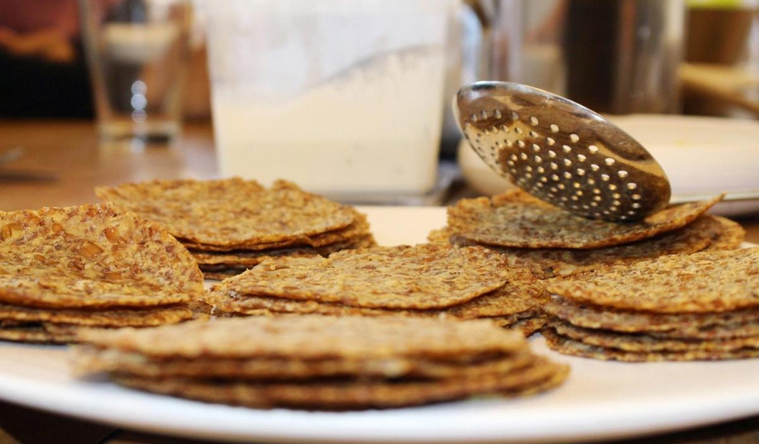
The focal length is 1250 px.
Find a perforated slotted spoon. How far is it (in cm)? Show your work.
Location: (561, 152)
Opposite edges: (455, 97), (667, 203)
Apparent size = √((667 − 455)² + (203 − 97)²) = 237 px
Real size ≈ 9.2 cm
Depth = focal length × real size ÷ apparent size = 1250 × 9.2 ÷ 237 = 48.5 cm
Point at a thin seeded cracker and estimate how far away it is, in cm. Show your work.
Location: (295, 365)
Opposite edges: (78, 365), (526, 365)
Apparent size = 526 − 78 = 448 px
Real size ≈ 11.4 cm
Depth = focal length × real size ÷ apparent size = 1250 × 11.4 ÷ 448 = 31.8 cm
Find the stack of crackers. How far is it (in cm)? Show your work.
Location: (323, 360)
Opposite edges: (80, 357), (566, 368)
Apparent size = √((566 − 80)² + (368 − 357)²) = 486 px
Real size ≈ 12.5 cm
Depth = focal length × real size ÷ apparent size = 1250 × 12.5 ÷ 486 = 32.2 cm
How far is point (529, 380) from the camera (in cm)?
32.9
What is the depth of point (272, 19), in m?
0.636
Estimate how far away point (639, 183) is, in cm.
48.2
